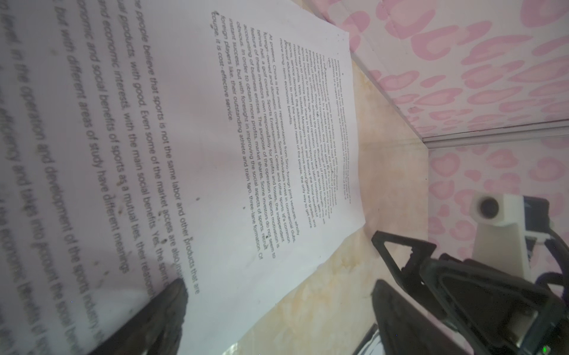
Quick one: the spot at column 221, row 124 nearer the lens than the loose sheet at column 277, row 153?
Yep.

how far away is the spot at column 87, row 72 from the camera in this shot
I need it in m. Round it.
0.08 metres.

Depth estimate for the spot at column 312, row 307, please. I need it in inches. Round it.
8 inches.

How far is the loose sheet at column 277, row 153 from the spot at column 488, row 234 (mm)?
233 millimetres.

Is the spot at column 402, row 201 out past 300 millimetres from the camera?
Yep.

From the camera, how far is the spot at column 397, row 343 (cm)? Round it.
8 centimetres.

